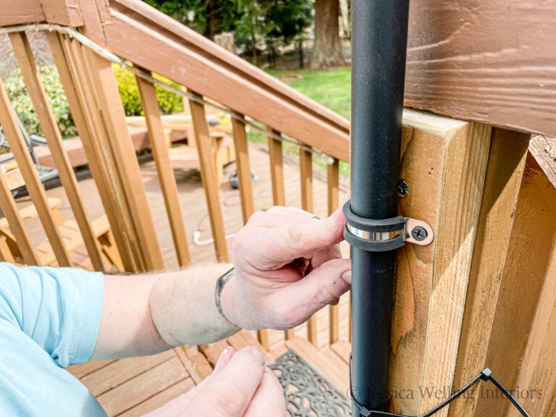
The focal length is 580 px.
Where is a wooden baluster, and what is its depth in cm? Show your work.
Pixel: (56, 142)
Edges: (17, 34), (99, 268)
Span in the image = sqrt((99 - 17)**2 + (268 - 34)**2) = 248 px
Actual span ~ 52.0 cm
Depth = focal length * actual span / span in the image = 580 * 52.0 / 248 = 121.6 cm
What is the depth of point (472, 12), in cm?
56.0
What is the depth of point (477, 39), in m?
0.56
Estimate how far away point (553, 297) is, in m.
0.74
